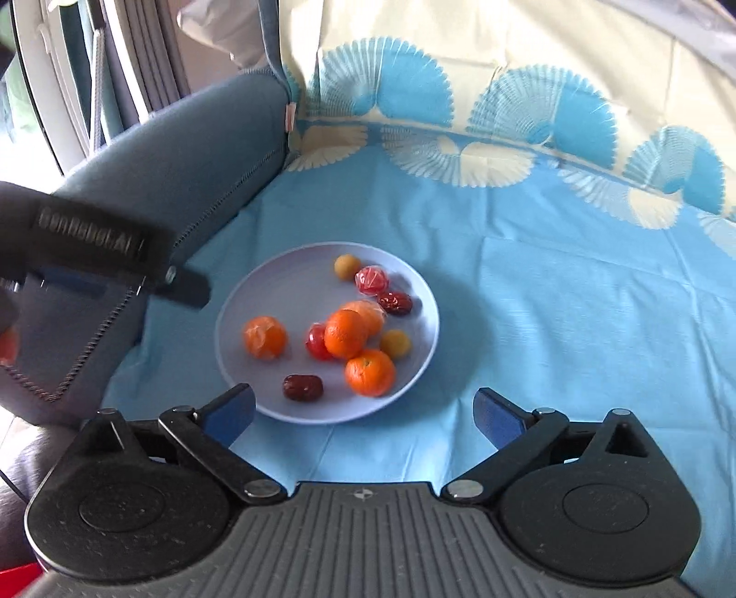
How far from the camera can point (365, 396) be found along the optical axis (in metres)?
0.263

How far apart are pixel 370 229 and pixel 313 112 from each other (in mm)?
320

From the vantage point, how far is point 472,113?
19.48 inches

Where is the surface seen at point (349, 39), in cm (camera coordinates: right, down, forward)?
(-2.6, -46.5, 46.2)

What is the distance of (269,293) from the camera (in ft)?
1.111

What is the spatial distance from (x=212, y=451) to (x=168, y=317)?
31.7 centimetres

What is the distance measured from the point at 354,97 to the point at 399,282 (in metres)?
0.402

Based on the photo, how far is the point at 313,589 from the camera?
35mm

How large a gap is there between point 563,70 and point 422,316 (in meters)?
0.490

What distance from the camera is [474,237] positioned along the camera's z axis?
40.0cm

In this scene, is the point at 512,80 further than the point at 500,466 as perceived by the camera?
Yes

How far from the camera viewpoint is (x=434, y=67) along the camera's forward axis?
1.525 feet

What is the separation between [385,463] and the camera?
0.774ft

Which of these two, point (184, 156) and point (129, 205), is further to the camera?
point (184, 156)

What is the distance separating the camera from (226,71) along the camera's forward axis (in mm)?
739

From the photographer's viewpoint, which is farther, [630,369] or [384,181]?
[384,181]

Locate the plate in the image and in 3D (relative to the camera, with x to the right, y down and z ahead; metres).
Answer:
(258, 294), at (-0.107, -0.013, 0.334)

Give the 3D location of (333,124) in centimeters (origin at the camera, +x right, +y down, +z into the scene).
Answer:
(-5.9, -34.1, 57.4)
